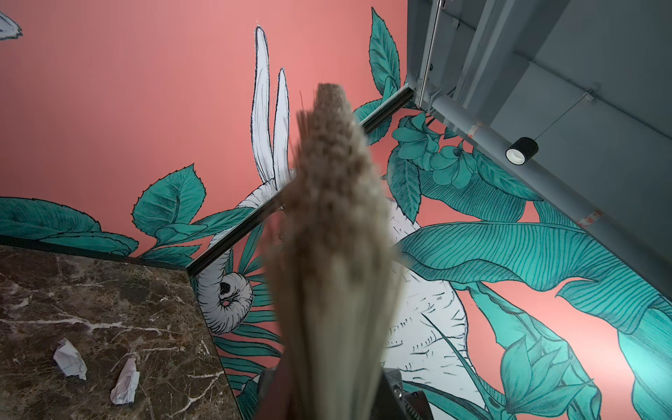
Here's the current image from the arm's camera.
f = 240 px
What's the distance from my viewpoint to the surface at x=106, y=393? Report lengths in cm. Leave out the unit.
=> 37.4
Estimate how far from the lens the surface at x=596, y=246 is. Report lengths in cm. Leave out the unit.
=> 58.3
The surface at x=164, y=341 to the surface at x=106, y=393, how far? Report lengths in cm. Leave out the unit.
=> 14.3
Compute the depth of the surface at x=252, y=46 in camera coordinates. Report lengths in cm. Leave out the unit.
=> 46.3
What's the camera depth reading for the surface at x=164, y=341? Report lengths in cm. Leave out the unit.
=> 51.6
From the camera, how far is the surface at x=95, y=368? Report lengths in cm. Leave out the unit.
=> 38.2
